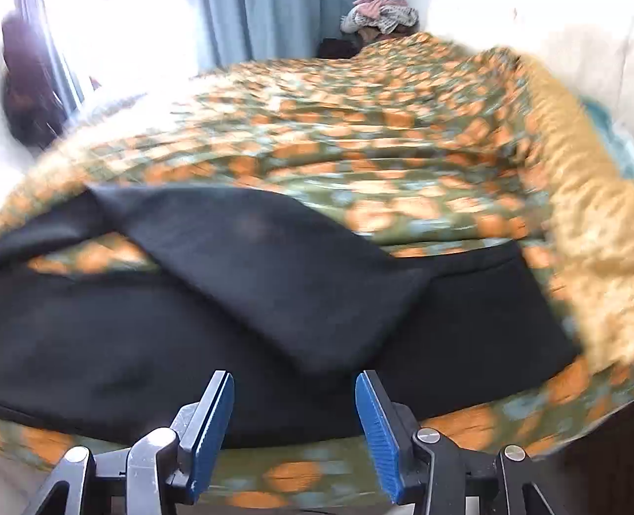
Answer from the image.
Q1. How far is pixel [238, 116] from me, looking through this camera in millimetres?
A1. From the lens, pixel [238, 116] is about 637 millimetres away.

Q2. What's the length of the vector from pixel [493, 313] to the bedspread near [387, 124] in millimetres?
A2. The vector from pixel [493, 313] to the bedspread near [387, 124] has a length of 442 millimetres.

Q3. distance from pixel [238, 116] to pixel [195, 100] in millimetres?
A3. The distance from pixel [238, 116] to pixel [195, 100] is 326 millimetres.

